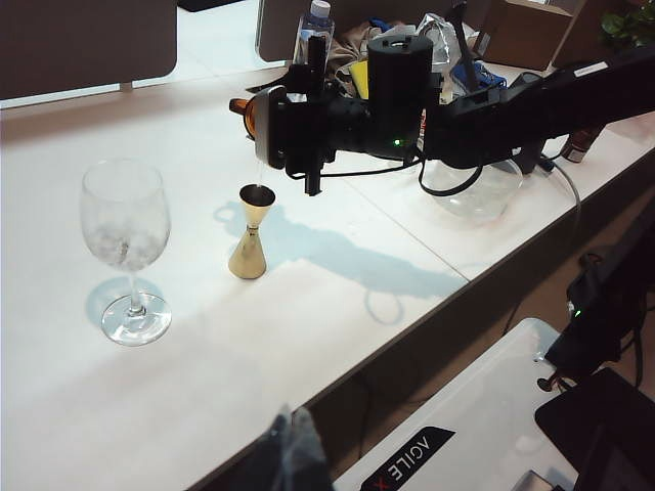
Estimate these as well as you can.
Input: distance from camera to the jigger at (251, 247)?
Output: The camera is 24.0 inches from the jigger at (251, 247).
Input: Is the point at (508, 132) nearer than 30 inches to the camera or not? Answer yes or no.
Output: yes
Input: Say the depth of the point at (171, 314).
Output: About 22.1 inches.
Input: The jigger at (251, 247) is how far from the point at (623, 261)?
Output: ~17.4 inches
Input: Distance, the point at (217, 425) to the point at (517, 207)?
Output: Looks like 27.2 inches.
